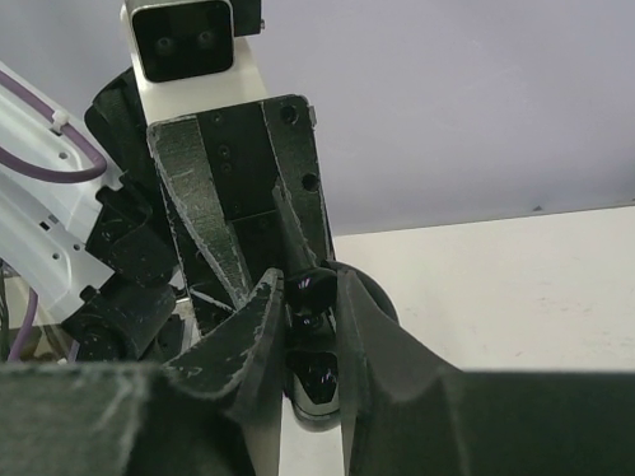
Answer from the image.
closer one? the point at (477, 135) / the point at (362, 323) The point at (362, 323).
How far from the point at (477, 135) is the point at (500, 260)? 196 millimetres.
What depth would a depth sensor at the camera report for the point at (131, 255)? 333 millimetres.
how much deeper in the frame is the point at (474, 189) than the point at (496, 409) 744 millimetres.
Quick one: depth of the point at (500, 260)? 642 millimetres.
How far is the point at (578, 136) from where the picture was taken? 736 millimetres.
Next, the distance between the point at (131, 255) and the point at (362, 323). 268 millimetres.
